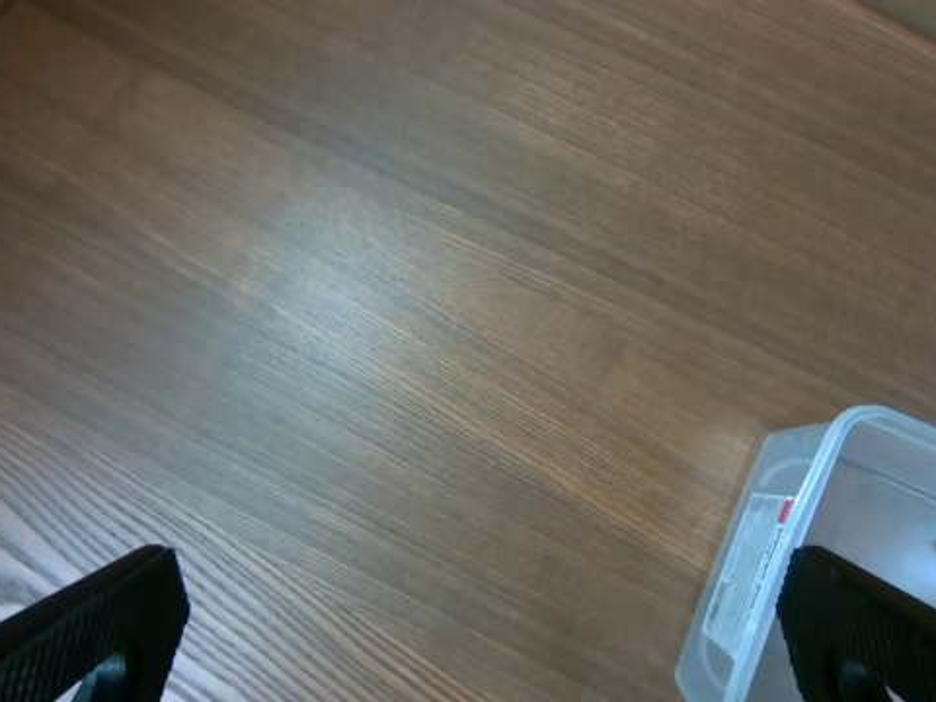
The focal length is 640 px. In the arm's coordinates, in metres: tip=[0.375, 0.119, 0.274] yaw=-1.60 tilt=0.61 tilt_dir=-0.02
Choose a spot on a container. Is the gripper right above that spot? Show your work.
Container: at (870, 486)
Going straight down, the gripper lands at: (489, 481)
Gap right in the picture ~ 0.229 m
Gap up in the picture ~ -0.002 m
Picture right, in the arm's axes = (cos(yaw), sin(yaw)) = (cos(-1.60), sin(-1.60)) = (-0.029, -1.000)
Picture up, in the arm's axes = (-sin(yaw), cos(yaw)) = (1.000, -0.029)
Move = gap right * picture right + gap up * picture up = 0.229 * (-0.029, -1.000) + (-0.002) * (1.000, -0.029) = (-0.009, -0.229) m
Goal = tip + move = (0.375, 0.119) + (-0.009, -0.229) = (0.366, -0.110) m
Length of the move = sqrt((-0.009)**2 + (-0.229)**2) = 0.229 m
Lined up (within 0.02 m)? 0.229 >= 0.02, so no
